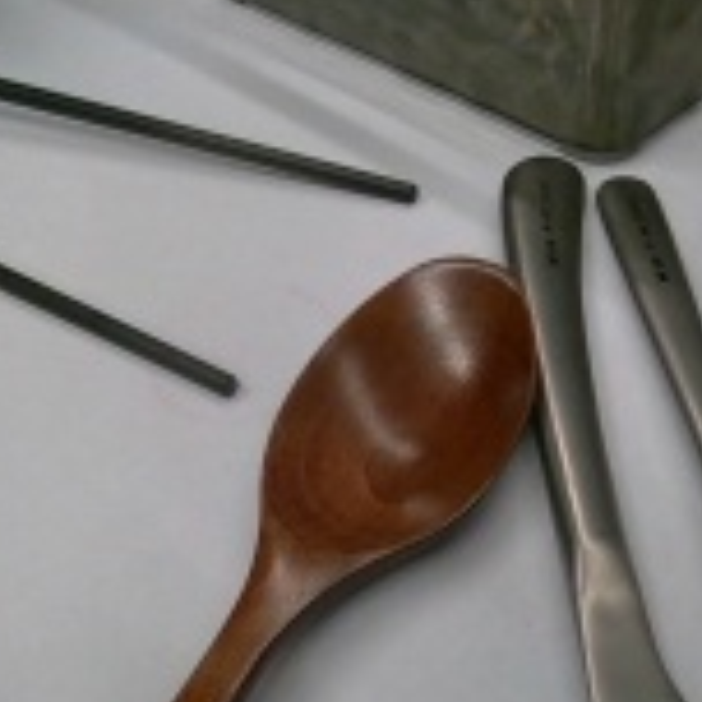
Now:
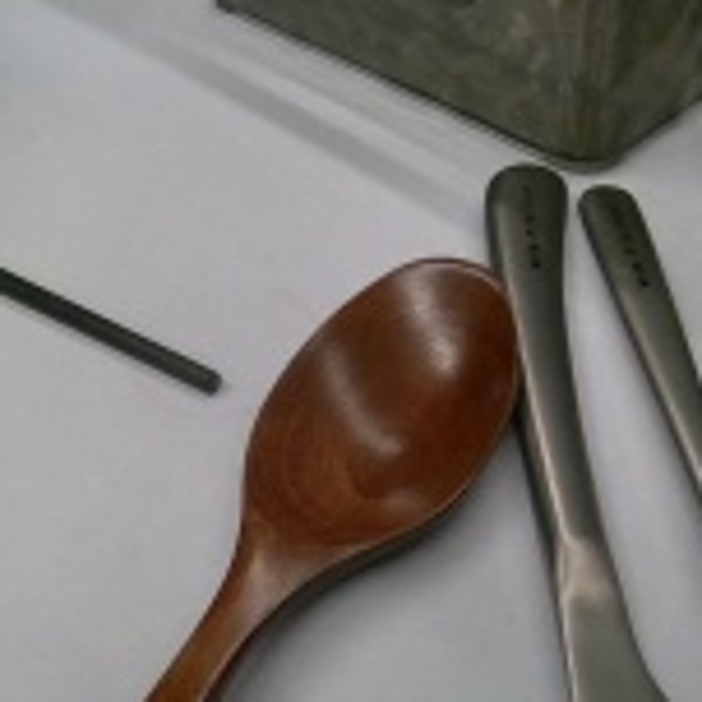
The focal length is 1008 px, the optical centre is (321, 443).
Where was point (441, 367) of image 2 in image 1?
[457, 369]
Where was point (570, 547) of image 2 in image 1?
[589, 551]
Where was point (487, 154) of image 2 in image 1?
[503, 146]
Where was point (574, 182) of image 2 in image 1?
[592, 173]
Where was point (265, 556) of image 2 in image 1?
[284, 563]
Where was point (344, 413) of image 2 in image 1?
[361, 417]
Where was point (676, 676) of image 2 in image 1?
[697, 680]
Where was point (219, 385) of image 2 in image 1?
[237, 389]
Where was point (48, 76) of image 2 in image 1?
[61, 73]
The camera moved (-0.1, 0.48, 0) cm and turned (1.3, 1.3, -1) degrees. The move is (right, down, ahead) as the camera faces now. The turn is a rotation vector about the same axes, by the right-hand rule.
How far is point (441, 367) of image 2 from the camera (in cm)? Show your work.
In image 1: (457, 369)
Lens distortion: small
With the camera's turn undone = (457, 369) rotated by (-1.3, -1.3, 1) degrees = (435, 394)
Shift in y = 394 − 367 = 27 px
Pixels from centre = 394 − 443 = -49 px
Depth = (focal length × move down − pixels from centre × move ahead) ÷ shift = (1008 × 0.48 − (-49) × 0) ÷ 27 = (483.84 − 0) ÷ 27 = 483.84 ÷ 27 = 17.9 cm
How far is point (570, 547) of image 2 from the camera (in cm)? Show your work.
In image 1: (589, 551)
Lens distortion: small
With the camera's turn undone = (589, 551) rotated by (-1.3, -1.3, 1) degrees = (563, 578)
Shift in y = 578 − 547 = 31 px
Pixels from centre = 578 − 443 = 135 px
Depth = (focal length × move down − pixels from centre × move ahead) ÷ shift = (1008 × 0.48 − 135 × 0) ÷ 31 = (483.84 − 0) ÷ 31 = 483.84 ÷ 31 = 15.6 cm
